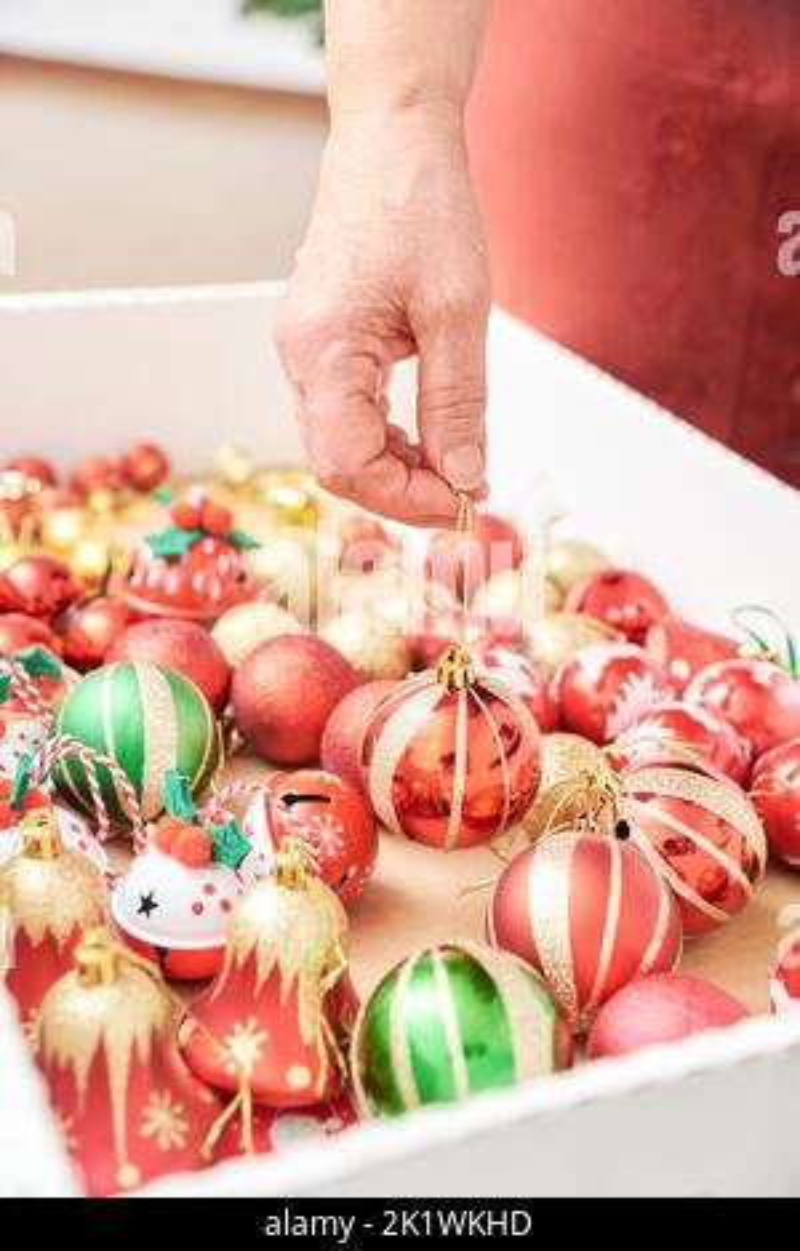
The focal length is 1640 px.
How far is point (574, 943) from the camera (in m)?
0.738
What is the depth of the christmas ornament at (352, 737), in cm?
92.5
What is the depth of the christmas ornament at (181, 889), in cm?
76.5
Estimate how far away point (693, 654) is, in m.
1.094
